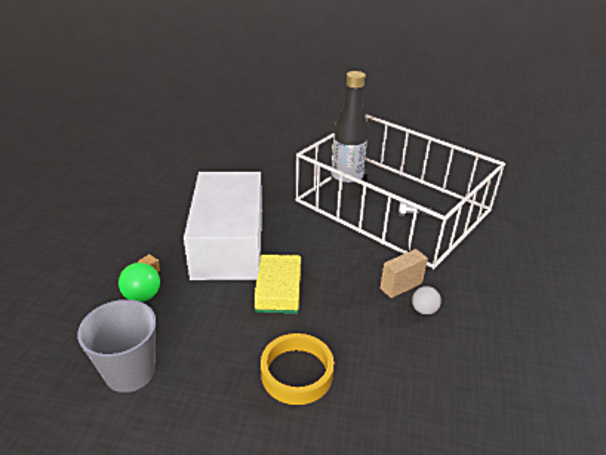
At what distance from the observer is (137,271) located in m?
0.719

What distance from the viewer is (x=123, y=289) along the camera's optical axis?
2.359 feet

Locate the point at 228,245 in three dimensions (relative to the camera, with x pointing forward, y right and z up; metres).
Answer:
(0.751, -0.108, -0.026)

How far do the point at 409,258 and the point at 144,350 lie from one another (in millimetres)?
393

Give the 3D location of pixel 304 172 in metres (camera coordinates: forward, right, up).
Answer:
(1.053, 0.003, 0.112)

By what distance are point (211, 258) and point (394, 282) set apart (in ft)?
0.895

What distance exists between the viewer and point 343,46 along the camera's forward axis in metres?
1.696

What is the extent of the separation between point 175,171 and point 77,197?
0.632ft

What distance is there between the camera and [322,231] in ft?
2.937

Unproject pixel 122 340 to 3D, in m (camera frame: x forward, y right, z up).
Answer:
(0.658, -0.232, -0.145)

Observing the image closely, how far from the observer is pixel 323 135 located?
1.186 metres

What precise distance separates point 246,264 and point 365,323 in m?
0.196

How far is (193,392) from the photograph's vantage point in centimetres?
63.0

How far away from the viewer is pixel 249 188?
2.774 feet

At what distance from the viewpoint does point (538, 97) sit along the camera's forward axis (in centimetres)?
139.5

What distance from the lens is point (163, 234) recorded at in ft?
2.879

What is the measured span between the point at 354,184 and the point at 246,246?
29.3 centimetres

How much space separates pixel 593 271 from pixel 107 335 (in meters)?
0.736
